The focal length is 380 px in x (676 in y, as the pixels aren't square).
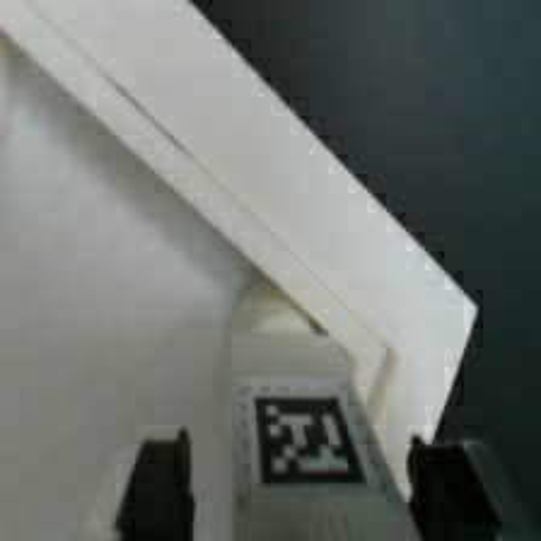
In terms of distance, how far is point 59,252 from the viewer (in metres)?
0.133

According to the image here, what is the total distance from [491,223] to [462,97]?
0.031 m

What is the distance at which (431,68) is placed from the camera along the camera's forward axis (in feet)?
0.462

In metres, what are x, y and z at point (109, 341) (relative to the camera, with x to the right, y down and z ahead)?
(-0.060, 0.015, 0.139)

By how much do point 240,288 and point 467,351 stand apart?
0.312ft

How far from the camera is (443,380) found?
12.6 centimetres

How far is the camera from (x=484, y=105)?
145 mm

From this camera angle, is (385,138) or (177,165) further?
(385,138)

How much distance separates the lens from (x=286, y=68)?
0.135 m

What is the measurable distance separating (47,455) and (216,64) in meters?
0.105

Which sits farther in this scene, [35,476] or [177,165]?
[35,476]

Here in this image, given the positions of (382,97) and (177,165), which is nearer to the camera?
(177,165)

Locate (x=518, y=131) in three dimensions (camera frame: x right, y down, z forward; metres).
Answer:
(0.094, -0.029, 0.148)

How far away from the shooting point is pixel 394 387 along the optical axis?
12.4 cm

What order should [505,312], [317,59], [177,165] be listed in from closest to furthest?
[177,165]
[317,59]
[505,312]

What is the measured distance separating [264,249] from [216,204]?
0.053ft

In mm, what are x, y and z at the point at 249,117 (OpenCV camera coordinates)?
(-7, -24, 107)

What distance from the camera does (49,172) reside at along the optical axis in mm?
129

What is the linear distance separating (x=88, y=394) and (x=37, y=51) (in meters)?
0.071

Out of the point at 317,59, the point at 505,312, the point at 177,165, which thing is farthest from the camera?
the point at 505,312

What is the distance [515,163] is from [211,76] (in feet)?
0.395

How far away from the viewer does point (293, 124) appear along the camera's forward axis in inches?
4.29

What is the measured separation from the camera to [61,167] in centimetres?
12.9
